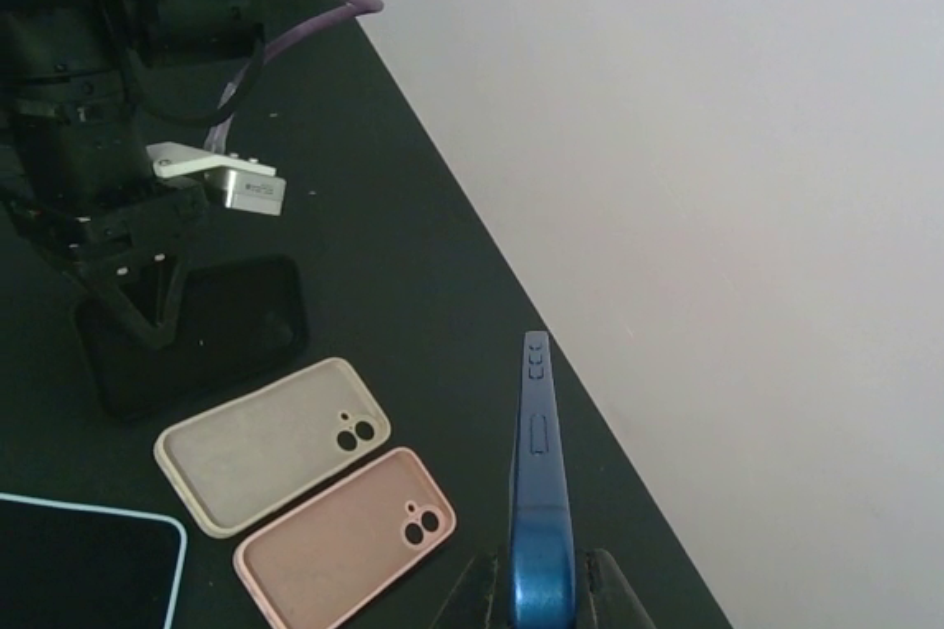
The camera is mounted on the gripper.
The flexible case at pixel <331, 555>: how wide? around 76 mm
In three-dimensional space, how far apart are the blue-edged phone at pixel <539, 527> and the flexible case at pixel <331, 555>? around 369 mm
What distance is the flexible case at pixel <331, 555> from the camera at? around 417 mm
